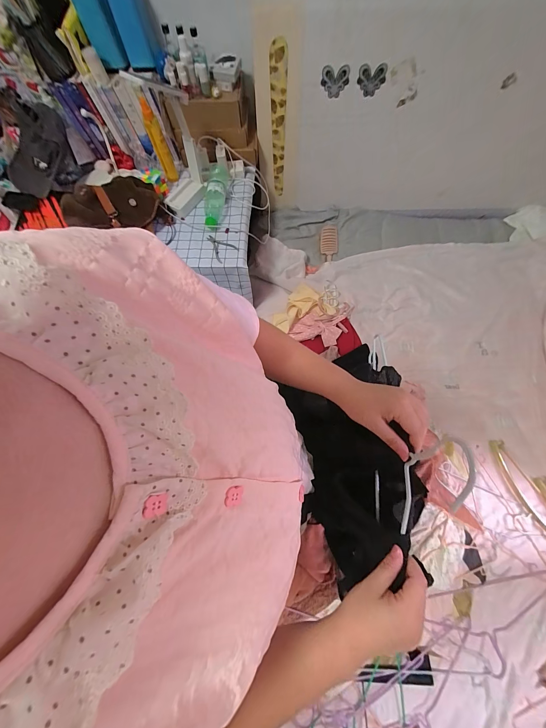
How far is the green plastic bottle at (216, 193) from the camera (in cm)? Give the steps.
Endpoints: (220, 165), (209, 229)
Physical size ≈ 20.8 cm
Size in the image = √((220 − 209)² + (229 − 165)²) = 65 px
Focal length ≈ 260 px
Distance from the camera = focal length × physical size ÷ size in the image = 260 × 20.8 ÷ 65 = 83.2 cm
